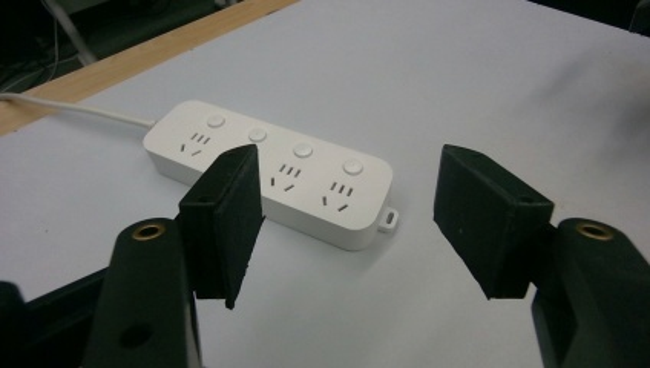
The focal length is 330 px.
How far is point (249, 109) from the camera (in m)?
0.34
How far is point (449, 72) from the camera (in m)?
0.37
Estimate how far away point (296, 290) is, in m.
0.23
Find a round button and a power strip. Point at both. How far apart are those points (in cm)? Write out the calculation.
Round button: pixel (353, 166), depth: about 25.3 cm
Power strip: pixel (325, 181), depth: about 24.7 cm
Difference across the image: about 2.4 cm
Depth difference = 25.3 - 24.7 = 0.6 cm
Total distance = sqrt(difference across the image^2 + depth difference^2) = sqrt(2.4^2 + 0.6^2) = 2.5 cm
